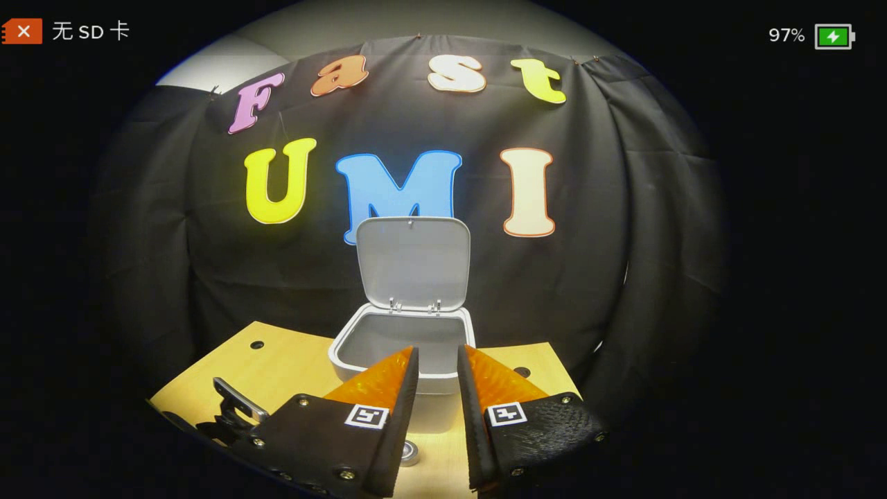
I'm curious how wide the lid at (414, 248) is. (in cm)
Looks like 19.0 cm.

The lid at (414, 248) is how far from the camera? (in cm)
Estimated at 36.4 cm.

